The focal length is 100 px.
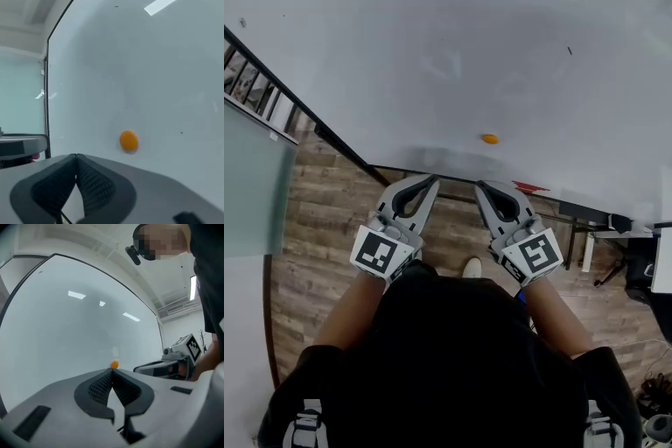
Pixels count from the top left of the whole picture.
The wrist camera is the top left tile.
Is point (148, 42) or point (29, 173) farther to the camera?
point (148, 42)

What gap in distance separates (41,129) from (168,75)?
161.7 cm

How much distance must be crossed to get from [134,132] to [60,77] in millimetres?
300

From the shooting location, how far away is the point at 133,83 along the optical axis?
168mm

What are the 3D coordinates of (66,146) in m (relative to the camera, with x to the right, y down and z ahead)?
(-0.133, 0.112, 0.296)

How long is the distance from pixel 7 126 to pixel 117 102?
59.27 inches

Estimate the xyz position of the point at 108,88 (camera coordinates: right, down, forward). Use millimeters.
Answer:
(-5, -45, 197)

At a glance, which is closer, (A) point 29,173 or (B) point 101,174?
(A) point 29,173

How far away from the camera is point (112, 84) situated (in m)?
0.191

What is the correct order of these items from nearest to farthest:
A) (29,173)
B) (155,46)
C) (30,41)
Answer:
(29,173) < (155,46) < (30,41)

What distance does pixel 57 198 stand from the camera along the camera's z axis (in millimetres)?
65

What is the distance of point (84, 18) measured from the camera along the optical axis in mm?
229

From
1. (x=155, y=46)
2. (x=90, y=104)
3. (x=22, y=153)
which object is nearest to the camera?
(x=22, y=153)

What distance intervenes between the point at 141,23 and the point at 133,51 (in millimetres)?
54

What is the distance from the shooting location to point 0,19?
74.5cm

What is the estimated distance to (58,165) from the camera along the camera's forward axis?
0.073 metres

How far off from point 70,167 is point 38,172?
0.036 meters

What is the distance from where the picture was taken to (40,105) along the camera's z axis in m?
1.301

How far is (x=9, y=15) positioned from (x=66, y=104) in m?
2.714

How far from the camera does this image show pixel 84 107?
24.2 cm

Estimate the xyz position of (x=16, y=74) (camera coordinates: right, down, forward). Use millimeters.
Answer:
(-1333, -544, 1007)

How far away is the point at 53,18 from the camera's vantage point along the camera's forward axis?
3.853 ft

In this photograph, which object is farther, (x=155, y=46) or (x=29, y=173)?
(x=155, y=46)
